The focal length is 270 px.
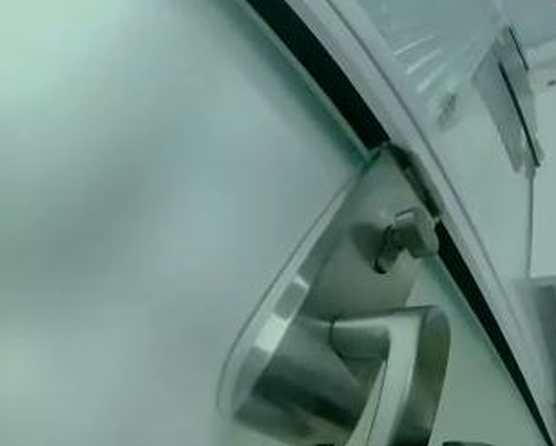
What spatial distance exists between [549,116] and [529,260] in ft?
2.015

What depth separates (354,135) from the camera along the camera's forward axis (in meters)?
0.197

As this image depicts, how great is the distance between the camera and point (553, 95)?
2.206ft

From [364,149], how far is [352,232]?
87 mm

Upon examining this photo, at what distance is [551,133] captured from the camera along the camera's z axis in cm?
51.9

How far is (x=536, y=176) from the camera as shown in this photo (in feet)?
1.451

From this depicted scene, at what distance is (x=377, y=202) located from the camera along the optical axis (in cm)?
15.4

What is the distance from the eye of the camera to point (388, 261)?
142 millimetres

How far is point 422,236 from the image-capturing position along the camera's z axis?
0.136 m

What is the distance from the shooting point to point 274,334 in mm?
108

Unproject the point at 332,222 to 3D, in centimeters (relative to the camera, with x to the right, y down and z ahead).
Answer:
(2.6, -0.1, 13.6)

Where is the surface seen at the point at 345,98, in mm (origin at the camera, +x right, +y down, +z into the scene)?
(40, -85, 187)

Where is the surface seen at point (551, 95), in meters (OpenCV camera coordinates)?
(0.879, -0.556, 0.678)

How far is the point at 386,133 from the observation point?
0.594 feet

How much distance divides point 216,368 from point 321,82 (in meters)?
0.181
